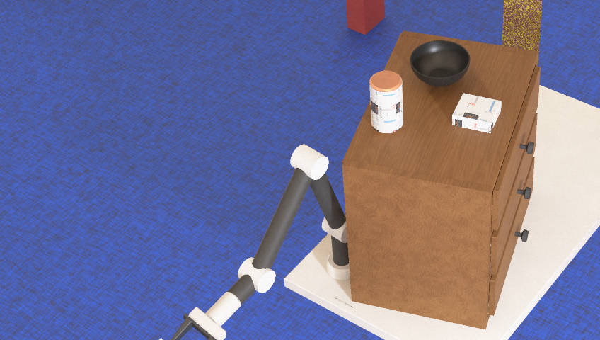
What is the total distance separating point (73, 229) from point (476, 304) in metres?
1.76

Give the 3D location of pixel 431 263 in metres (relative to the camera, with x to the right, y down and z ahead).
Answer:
(0.278, 0.197, 2.869)

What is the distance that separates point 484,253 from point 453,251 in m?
0.07

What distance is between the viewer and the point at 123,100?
15.502ft

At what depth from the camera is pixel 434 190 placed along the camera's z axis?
2.71 m

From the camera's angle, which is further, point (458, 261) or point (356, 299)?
point (356, 299)

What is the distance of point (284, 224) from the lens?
2817 mm

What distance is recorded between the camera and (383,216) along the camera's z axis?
9.249 ft

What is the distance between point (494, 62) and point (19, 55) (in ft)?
8.12

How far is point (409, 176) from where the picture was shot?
271.8 cm

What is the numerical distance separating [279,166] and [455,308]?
157.1cm

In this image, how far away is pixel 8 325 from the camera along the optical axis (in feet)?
13.19

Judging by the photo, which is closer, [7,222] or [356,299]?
[356,299]

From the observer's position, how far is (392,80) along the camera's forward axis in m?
2.75

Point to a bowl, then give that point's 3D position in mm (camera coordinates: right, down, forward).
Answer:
(439, 62), at (304, -233, 2953)

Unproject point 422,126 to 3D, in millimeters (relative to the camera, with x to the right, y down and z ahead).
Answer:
(254, -91, 2822)

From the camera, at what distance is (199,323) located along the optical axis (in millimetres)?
2792

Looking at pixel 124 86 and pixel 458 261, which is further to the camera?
pixel 124 86
